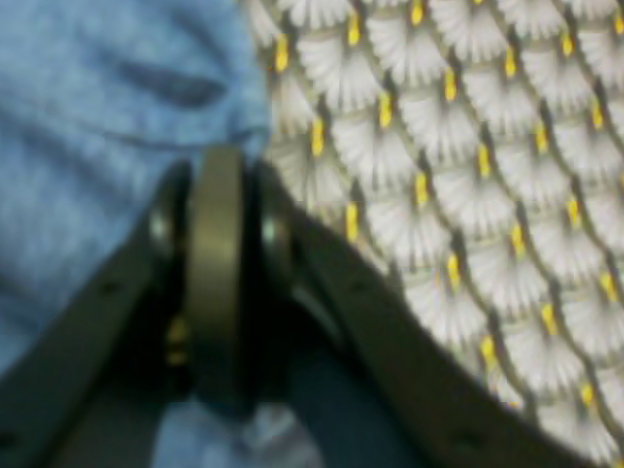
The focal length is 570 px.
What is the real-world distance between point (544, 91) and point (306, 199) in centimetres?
10.0

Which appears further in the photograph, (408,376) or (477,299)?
(477,299)

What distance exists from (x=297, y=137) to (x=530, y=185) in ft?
0.28

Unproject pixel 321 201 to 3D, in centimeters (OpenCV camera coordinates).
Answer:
(0.2, -1.0, 17.5)

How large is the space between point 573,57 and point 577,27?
0.01m

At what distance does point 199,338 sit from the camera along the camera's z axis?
90mm

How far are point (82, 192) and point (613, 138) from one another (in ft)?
0.61

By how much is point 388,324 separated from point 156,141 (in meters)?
0.10

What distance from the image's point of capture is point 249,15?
17.4cm

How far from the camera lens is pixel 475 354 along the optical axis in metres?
0.19

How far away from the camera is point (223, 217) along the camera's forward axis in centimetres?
9.0

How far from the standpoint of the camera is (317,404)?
9.0cm

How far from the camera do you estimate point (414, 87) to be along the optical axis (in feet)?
0.63

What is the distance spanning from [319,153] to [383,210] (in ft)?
0.09

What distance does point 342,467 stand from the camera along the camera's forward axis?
0.08 m

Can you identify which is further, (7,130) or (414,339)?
(7,130)

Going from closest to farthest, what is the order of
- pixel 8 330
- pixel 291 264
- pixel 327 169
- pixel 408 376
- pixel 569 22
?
pixel 408 376 → pixel 291 264 → pixel 8 330 → pixel 327 169 → pixel 569 22

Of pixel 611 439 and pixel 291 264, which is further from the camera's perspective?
pixel 611 439

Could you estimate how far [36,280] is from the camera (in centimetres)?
13.5

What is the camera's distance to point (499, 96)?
8.10 inches

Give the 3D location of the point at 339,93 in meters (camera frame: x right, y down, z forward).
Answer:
(0.008, -0.043, 0.182)

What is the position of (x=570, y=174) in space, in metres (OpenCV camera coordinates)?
(0.088, -0.021, 0.212)

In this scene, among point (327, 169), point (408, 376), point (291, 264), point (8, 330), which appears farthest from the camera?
point (327, 169)
